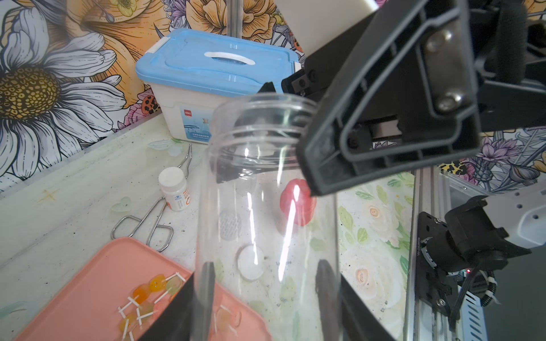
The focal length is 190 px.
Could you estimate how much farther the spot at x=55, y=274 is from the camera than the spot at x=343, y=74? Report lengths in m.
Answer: The spot at x=55, y=274 is more remote from the camera than the spot at x=343, y=74 by 0.237 metres.
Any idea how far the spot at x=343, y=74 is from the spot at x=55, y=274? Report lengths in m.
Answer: The Euclidean distance from the spot at x=343, y=74 to the spot at x=55, y=274 measures 0.467 metres.
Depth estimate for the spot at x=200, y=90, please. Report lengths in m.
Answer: The spot at x=200, y=90 appears at a camera distance of 0.367 metres.
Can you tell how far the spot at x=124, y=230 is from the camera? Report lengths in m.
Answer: The spot at x=124, y=230 sits 0.353 metres from the camera.
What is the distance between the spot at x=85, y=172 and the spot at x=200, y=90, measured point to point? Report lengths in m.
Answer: The estimated distance from the spot at x=200, y=90 to the spot at x=85, y=172 is 0.308 metres.
